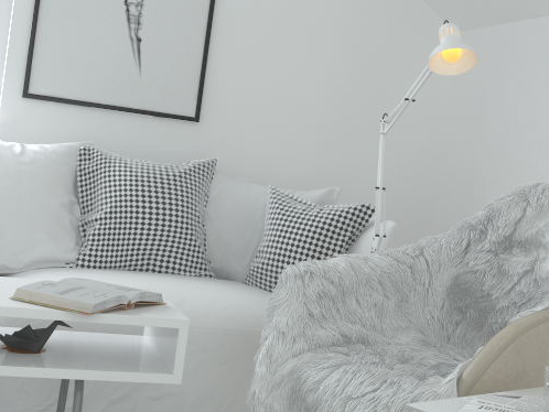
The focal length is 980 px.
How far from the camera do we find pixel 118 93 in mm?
4064

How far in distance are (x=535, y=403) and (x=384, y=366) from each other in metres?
0.49

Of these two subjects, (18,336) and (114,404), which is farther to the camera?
(114,404)

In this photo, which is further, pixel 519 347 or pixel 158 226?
pixel 158 226

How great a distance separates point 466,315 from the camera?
268 cm

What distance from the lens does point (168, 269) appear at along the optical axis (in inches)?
140

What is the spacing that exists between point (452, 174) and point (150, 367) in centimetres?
227

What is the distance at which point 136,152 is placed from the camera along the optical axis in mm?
4114

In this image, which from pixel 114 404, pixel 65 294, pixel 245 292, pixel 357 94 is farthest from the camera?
pixel 357 94

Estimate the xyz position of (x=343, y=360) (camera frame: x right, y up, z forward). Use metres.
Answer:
(0.16, -0.37, 2.32)

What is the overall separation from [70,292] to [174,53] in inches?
75.5

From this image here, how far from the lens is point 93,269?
11.4 feet

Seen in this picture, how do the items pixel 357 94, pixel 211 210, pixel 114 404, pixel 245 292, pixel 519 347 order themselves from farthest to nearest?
pixel 357 94, pixel 211 210, pixel 245 292, pixel 114 404, pixel 519 347

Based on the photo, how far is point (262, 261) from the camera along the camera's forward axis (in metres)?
3.53

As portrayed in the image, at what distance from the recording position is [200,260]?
3617 millimetres

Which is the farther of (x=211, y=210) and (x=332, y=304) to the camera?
(x=211, y=210)

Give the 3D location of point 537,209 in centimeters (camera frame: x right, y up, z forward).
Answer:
(73, -1, 268)

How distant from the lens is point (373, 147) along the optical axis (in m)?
4.42

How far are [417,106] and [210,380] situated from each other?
1.86m

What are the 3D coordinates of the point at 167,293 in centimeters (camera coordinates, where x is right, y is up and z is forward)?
(-35, -29, 323)

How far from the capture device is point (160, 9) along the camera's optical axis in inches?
161

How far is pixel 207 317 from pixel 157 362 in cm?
66

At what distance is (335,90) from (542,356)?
2.36 m
